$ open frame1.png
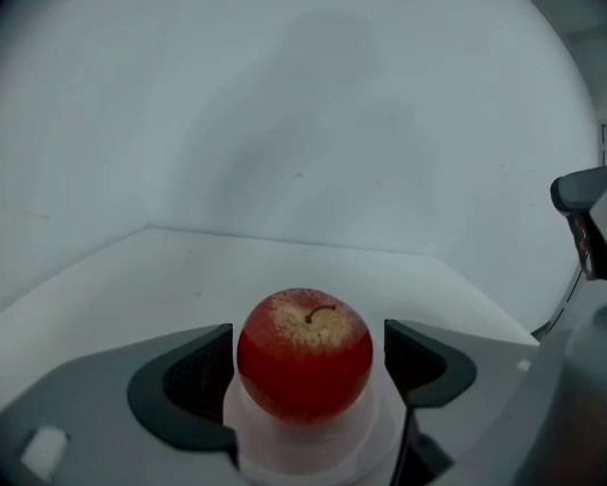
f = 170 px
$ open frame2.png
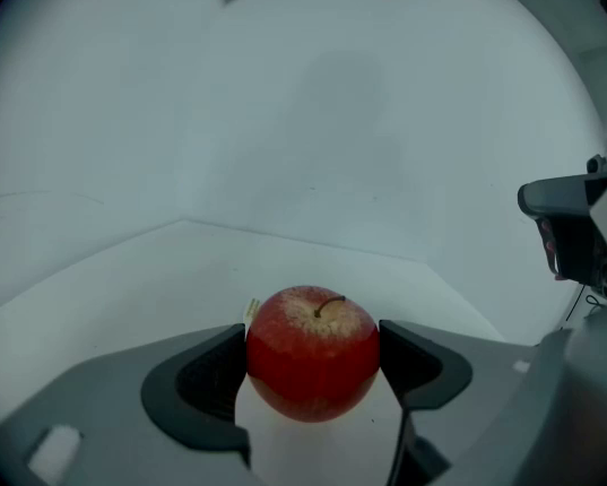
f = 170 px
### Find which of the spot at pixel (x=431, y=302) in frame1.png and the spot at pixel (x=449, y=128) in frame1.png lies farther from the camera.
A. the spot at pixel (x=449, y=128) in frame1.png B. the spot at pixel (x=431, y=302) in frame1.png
A

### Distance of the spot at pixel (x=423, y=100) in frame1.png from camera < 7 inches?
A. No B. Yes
A

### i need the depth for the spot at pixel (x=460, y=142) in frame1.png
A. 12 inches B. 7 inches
A

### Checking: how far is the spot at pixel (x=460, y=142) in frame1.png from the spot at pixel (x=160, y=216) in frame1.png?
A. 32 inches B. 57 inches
A

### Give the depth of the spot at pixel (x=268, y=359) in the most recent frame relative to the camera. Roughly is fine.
2 inches

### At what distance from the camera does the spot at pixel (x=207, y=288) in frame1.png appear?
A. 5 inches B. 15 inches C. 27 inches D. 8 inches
D

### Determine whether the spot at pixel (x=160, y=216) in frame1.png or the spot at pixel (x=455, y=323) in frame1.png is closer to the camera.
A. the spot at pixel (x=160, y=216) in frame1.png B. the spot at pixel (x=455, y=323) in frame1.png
B

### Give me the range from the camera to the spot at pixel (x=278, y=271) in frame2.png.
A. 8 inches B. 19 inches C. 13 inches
C

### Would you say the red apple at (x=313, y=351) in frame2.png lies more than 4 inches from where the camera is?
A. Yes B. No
B

